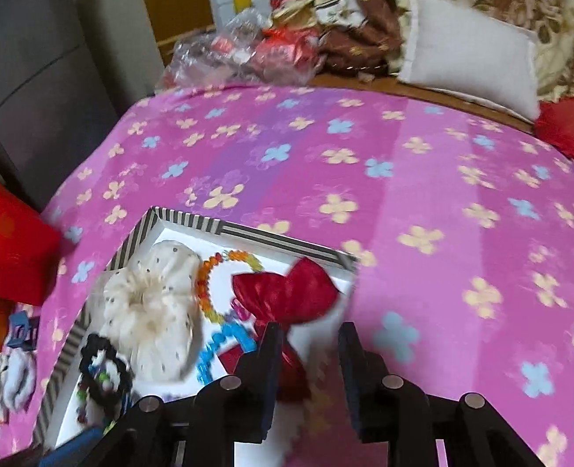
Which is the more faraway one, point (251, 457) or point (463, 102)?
point (463, 102)
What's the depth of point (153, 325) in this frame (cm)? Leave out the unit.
19.0
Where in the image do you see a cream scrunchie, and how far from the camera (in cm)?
(151, 306), 20.0 cm
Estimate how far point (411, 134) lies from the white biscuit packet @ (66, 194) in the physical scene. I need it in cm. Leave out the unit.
can't see any white biscuit packet
